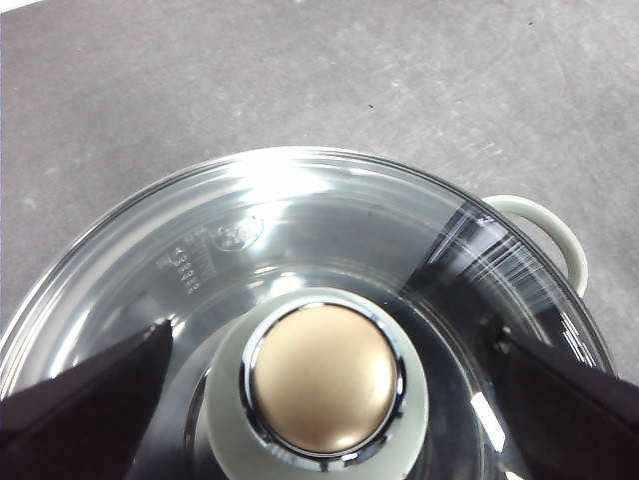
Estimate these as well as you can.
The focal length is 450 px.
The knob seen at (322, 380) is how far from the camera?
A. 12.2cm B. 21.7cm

A.

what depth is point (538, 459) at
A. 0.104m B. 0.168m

A.

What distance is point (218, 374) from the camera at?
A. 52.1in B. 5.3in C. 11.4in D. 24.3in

B.

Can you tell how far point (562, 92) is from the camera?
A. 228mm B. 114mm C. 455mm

C.

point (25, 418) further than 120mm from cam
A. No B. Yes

A.

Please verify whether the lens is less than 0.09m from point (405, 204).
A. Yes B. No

B.

